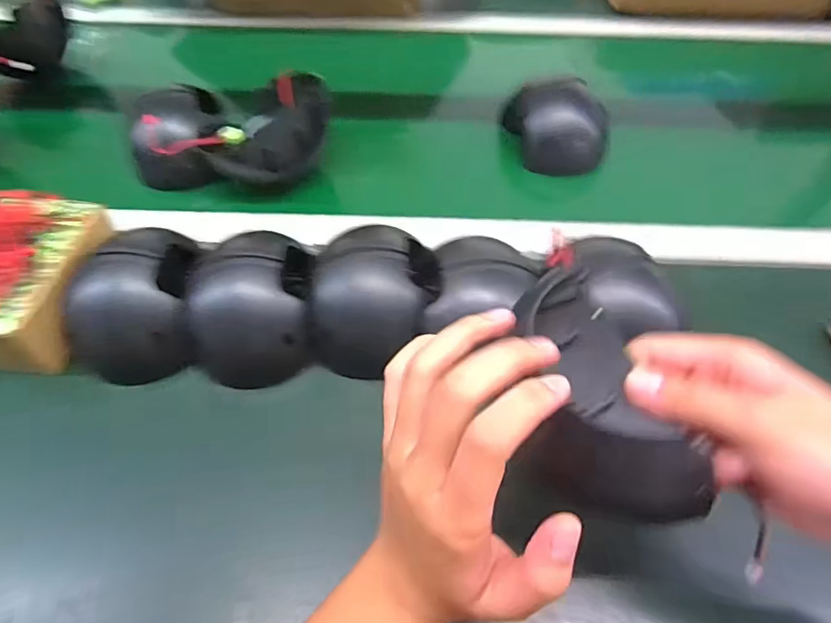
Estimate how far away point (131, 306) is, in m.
0.340
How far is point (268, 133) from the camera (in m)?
0.442
